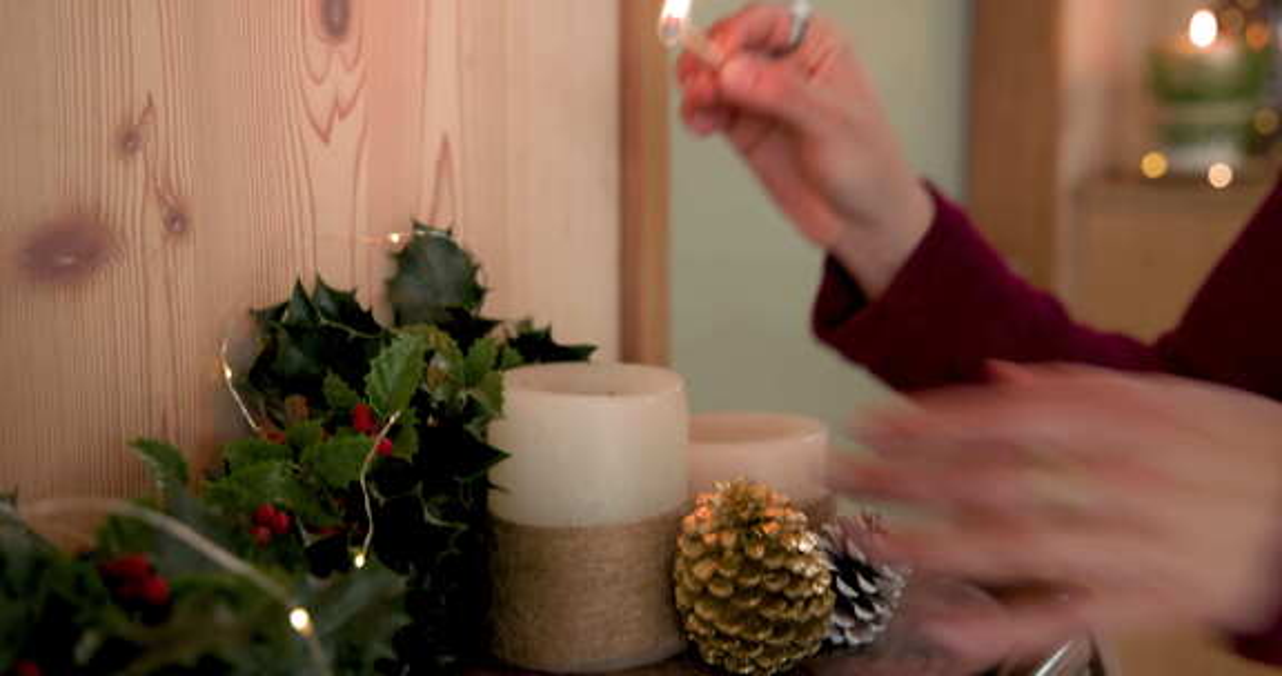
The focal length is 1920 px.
> Work out which of the background candle at [1207, 96] and the natural pinecone at [860, 583] is closer to the camera.
the natural pinecone
> How far does the camera sit from the spot at pixel [1004, 123]?
158.9 centimetres
> depth from camera for the white pillar candle at [590, 445]
76.2 centimetres
> Pick the farther one: the spot at pixel [987, 45] or the spot at pixel [771, 577].
the spot at pixel [987, 45]
> dist the white pillar candle at [590, 445] to the background candle at [1207, 96]?
100.8 centimetres
